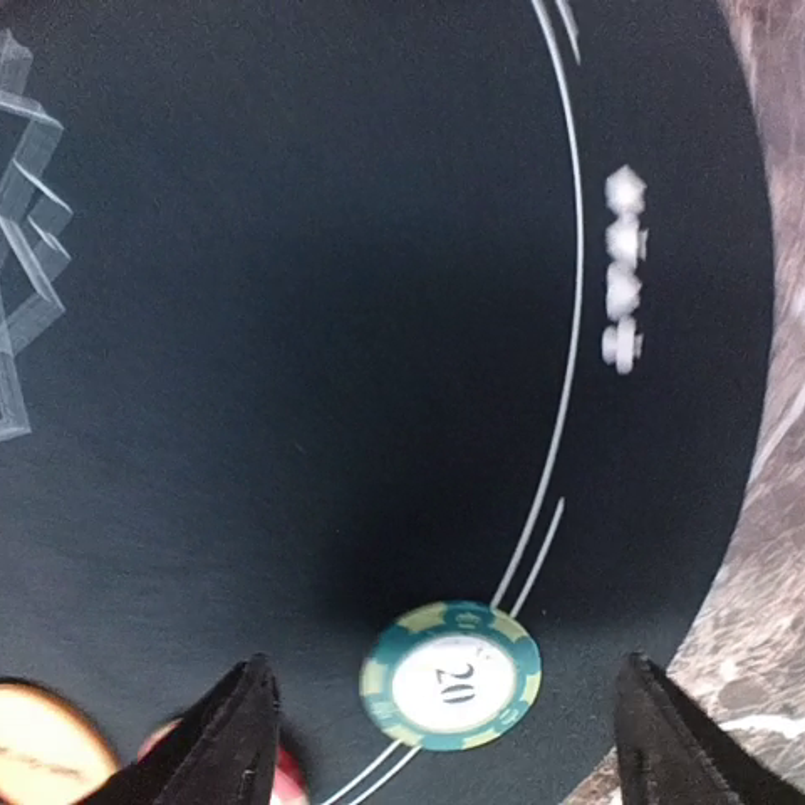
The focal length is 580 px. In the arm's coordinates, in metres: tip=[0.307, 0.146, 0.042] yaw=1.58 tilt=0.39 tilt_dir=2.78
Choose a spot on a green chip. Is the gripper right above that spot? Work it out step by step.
Green chip: at (453, 676)
Spot straight below the gripper: (431, 639)
Gap right in the image ≈ 0.005 m
Gap up in the image ≈ -0.010 m
Image right, in the arm's axes = (cos(yaw), sin(yaw)) = (cos(1.58), sin(1.58)) = (-0.009, 1.000)
Image up, in the arm's axes = (-sin(yaw), cos(yaw)) = (-1.000, -0.009)
Move = gap right × image right + gap up × image up = 0.005 × (-0.009, 1.000) + (-0.010) × (-1.000, -0.009) = (0.010, 0.005) m
New position = tip + move = (0.307, 0.146) + (0.010, 0.005) = (0.317, 0.151) m
Distance to move = √(0.010² + 0.005²) = 0.011 m
Lined up (within 0.02 m)? 0.011 < 0.02, so yes
